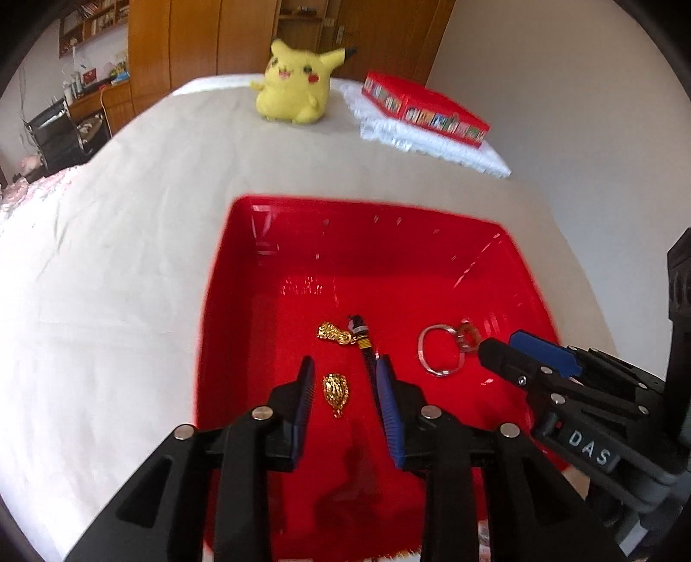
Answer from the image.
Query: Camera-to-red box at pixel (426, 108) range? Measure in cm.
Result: 40.3
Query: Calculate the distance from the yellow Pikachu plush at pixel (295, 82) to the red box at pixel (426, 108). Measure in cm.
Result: 25.1
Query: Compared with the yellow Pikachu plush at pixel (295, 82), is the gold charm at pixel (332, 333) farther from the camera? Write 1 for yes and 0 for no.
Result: 0
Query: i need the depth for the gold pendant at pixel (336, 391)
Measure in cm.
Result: 18.0
